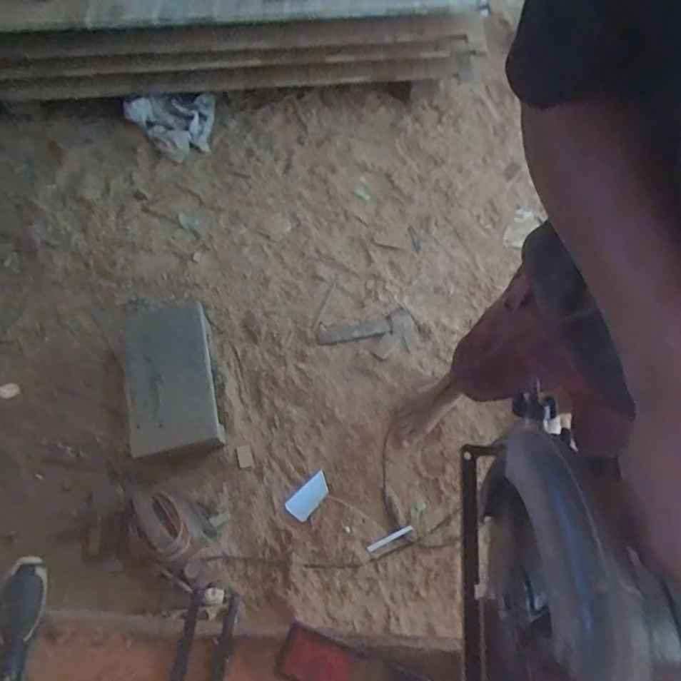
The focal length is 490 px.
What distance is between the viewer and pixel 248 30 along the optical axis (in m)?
1.400

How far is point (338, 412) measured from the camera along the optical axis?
4.007 ft

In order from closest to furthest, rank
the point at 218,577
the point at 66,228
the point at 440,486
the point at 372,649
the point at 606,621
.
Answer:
the point at 606,621
the point at 372,649
the point at 218,577
the point at 440,486
the point at 66,228

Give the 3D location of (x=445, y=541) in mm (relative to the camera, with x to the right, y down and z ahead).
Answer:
(241, 461, 1117)

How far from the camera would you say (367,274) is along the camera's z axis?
4.468ft

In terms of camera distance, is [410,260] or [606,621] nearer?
[606,621]

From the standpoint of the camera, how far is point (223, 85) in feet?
4.813

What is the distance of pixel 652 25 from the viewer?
0.828ft

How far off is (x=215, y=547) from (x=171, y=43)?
1.290 meters

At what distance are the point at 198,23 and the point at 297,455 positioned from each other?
118.2cm

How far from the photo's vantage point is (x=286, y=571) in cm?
107.6

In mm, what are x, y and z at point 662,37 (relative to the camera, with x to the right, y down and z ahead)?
(166, -156, 251)

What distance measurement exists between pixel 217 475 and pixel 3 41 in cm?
114.0

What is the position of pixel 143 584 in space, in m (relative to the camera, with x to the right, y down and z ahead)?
(-0.435, 0.539, 1.077)

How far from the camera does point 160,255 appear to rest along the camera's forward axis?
1.352m

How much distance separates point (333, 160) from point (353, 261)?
1.313 ft

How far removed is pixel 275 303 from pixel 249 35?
790 millimetres

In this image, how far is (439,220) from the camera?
147.3 cm

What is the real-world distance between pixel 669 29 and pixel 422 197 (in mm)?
1297

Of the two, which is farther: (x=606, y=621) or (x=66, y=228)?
(x=66, y=228)

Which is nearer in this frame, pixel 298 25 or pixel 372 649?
pixel 372 649

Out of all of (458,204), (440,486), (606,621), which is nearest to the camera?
(606,621)

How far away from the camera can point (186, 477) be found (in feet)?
3.790
